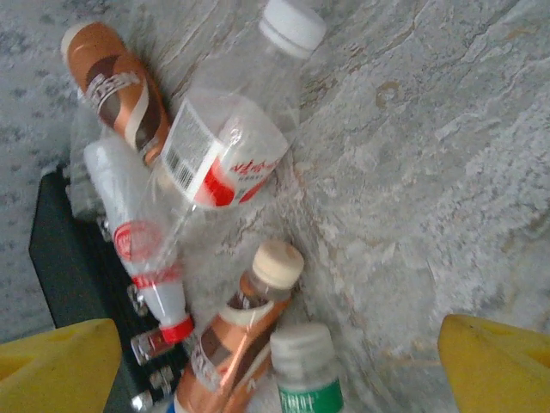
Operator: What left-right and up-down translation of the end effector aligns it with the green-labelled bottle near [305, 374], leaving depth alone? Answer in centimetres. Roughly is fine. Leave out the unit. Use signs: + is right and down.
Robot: (2, 11)
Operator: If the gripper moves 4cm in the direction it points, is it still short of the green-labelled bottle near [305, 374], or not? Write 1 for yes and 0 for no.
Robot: 1
